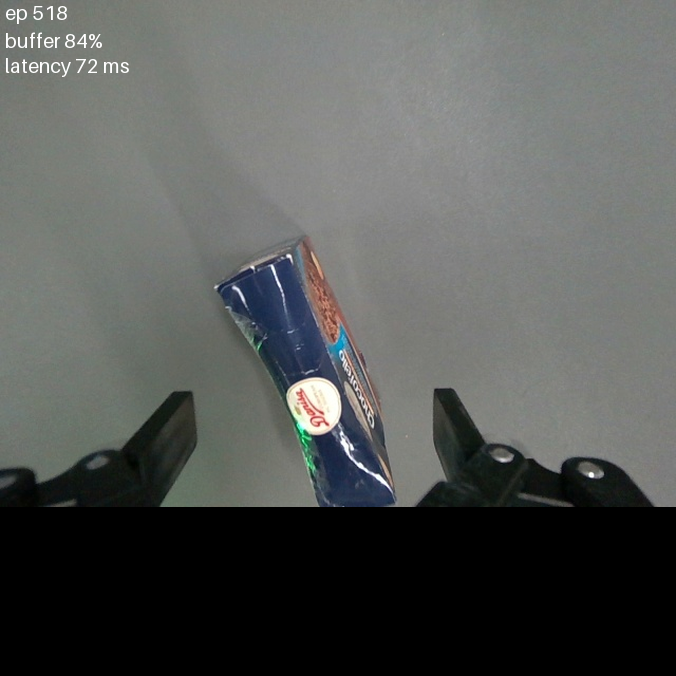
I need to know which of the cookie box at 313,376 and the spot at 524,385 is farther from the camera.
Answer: The spot at 524,385.
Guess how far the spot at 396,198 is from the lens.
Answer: 32.1 cm.
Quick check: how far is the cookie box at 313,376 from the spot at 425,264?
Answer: 16.2 cm.
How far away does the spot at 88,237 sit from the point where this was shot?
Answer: 31.6 cm.
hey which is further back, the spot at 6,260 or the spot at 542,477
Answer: The spot at 6,260.
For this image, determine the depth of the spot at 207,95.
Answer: 30.4 cm.
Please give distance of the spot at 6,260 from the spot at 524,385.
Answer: 43.2 cm.
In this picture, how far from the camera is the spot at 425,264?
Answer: 33.2 cm.
